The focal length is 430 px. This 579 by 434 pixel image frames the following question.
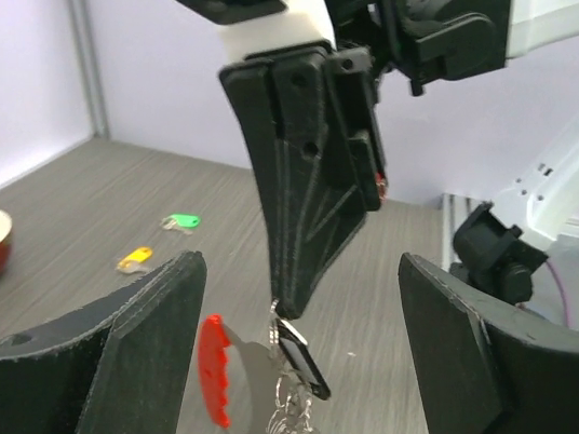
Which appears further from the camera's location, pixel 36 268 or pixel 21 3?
pixel 21 3

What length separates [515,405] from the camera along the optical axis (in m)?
0.07

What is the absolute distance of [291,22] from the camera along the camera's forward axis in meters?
0.20

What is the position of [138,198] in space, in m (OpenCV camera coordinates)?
(-0.244, -0.031, 0.700)

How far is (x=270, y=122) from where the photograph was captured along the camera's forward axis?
20.7 cm

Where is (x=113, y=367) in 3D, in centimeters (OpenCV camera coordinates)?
(-3.4, 2.9, 8.3)

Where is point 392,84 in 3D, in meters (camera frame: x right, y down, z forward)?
(0.171, -0.219, 0.690)

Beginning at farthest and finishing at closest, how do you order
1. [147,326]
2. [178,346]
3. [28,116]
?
[28,116] > [178,346] > [147,326]

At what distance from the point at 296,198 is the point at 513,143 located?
61.4 centimetres

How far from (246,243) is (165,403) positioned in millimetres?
507

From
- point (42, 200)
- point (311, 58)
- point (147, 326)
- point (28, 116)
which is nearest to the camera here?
point (147, 326)

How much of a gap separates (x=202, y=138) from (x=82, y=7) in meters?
0.31

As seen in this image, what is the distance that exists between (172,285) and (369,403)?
36.4 centimetres

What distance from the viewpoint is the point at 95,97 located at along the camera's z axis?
86.9 centimetres

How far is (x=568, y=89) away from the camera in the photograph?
0.61 m

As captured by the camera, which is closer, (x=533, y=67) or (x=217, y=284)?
(x=217, y=284)

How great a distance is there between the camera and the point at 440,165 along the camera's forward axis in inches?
29.12

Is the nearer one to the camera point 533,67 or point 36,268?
point 36,268

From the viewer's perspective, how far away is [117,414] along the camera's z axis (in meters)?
0.08

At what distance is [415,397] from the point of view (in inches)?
16.81

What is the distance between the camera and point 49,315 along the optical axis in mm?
491
